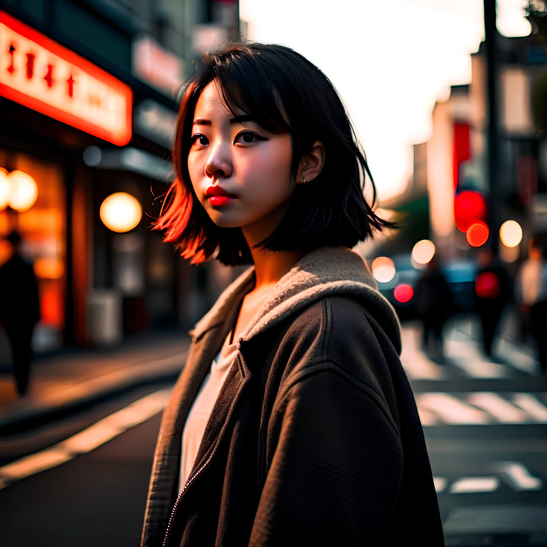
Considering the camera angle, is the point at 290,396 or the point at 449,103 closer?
the point at 290,396

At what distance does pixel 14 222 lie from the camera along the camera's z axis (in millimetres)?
10340

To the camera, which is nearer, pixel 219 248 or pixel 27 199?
pixel 219 248

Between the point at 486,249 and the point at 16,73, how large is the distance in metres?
7.64

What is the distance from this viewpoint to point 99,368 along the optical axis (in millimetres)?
9278

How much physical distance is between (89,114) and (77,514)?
803cm

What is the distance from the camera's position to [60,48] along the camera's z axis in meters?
9.41

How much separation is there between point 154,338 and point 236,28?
7.50m

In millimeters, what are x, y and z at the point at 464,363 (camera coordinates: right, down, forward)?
(3182, 1500, 10217)

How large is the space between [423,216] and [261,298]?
59.4 meters

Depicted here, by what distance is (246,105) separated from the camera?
4.07 ft

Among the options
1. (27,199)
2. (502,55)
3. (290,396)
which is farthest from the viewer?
(502,55)

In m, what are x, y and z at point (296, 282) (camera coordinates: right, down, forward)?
(0.05, 0.02, 1.22)

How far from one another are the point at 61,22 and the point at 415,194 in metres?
59.6

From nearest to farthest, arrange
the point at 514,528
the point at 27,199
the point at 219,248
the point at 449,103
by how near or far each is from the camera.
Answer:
1. the point at 219,248
2. the point at 514,528
3. the point at 27,199
4. the point at 449,103

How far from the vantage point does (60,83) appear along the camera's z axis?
9411 millimetres

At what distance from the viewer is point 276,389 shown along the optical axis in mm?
1087

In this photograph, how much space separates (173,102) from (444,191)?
4052 cm

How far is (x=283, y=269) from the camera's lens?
1.44 m

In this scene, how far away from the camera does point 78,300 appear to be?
40.5 ft

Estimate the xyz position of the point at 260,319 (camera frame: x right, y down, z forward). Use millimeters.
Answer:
(-26, 89, 1204)

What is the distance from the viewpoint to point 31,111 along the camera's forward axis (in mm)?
8702
